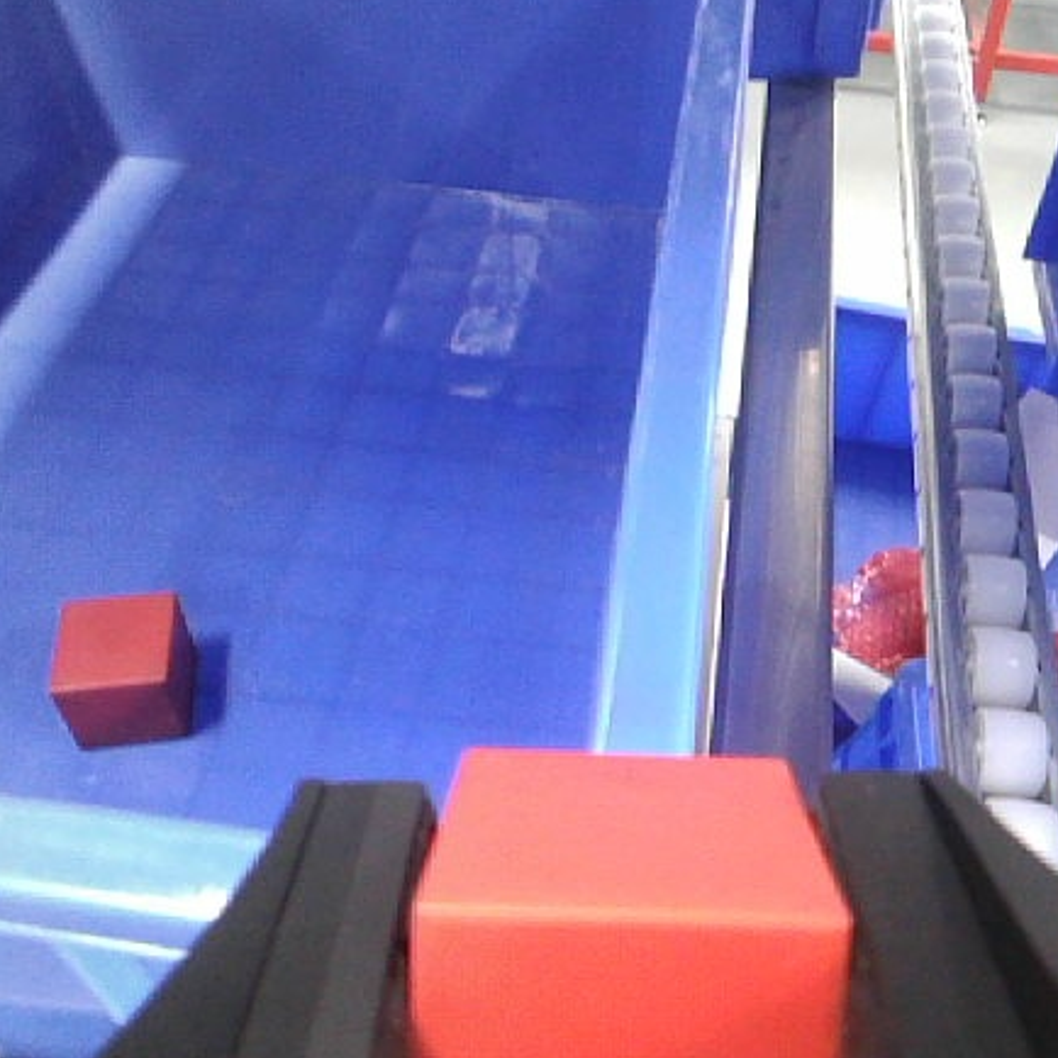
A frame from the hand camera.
(1) 10 centimeters wide hole, the red cube at column 120, row 686 pass or not
Options: No | Yes
Solution: Yes
